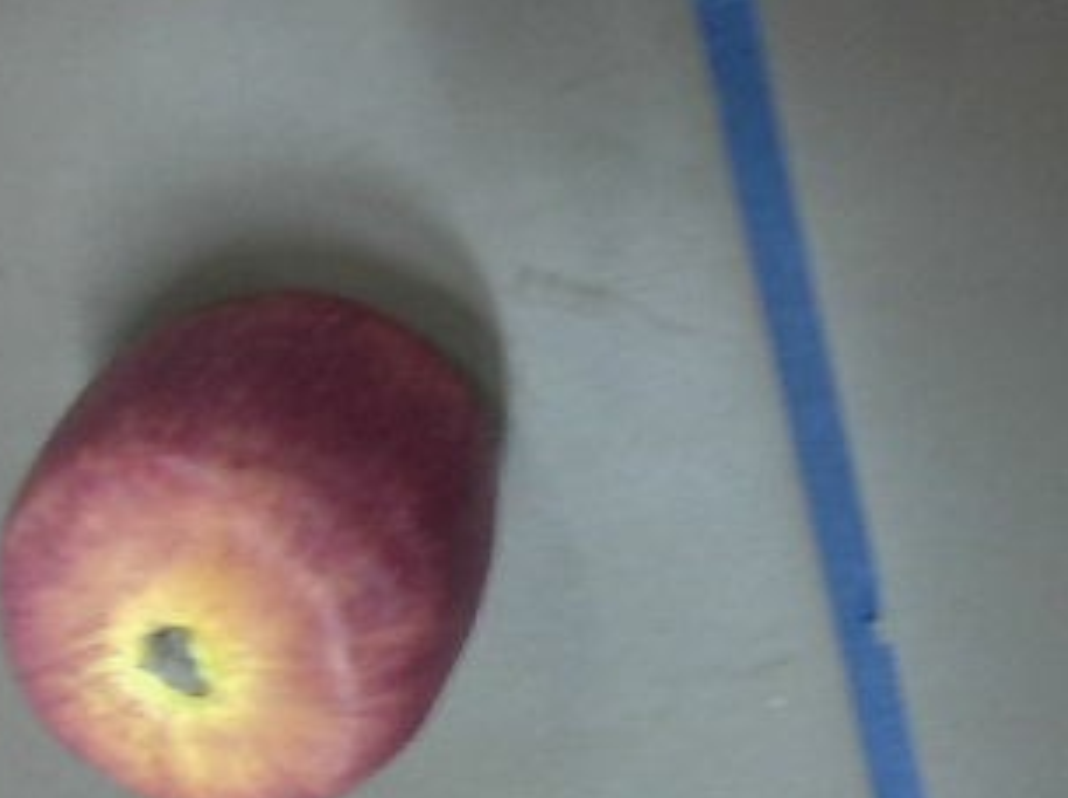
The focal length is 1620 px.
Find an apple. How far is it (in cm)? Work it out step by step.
Location: (243, 540)
Opposite edges: (124, 786), (378, 314)
Apparent size = √((378 − 124)² + (786 − 314)²) = 536 px
True size ≈ 8.3 cm
Depth = focal length × true size ÷ apparent size = 1620 × 8.3 ÷ 536 = 25.1 cm
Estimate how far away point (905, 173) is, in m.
0.273
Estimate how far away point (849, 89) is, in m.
0.267
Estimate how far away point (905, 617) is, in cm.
30.7
